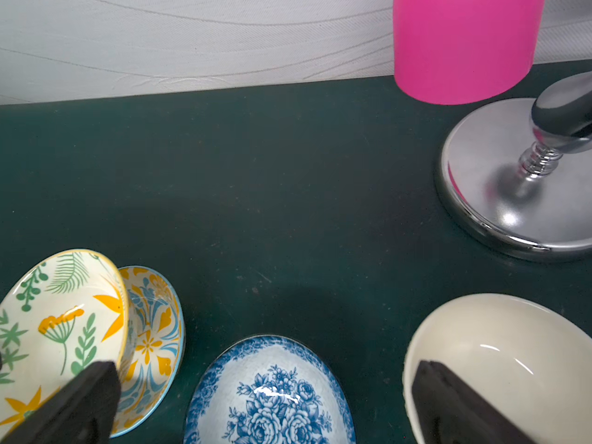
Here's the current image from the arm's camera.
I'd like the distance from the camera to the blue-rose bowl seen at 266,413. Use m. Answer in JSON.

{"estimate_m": 0.237}

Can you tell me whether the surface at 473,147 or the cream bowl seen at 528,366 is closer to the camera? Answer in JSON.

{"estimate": "cream bowl seen at 528,366"}

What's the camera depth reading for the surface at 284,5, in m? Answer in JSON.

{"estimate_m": 0.359}

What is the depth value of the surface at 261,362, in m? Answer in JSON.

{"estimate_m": 0.244}

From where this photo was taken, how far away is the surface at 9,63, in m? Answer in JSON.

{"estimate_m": 0.452}

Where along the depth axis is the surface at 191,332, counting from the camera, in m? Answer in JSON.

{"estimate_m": 0.301}

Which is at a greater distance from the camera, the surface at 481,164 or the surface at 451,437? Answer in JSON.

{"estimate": "surface at 481,164"}

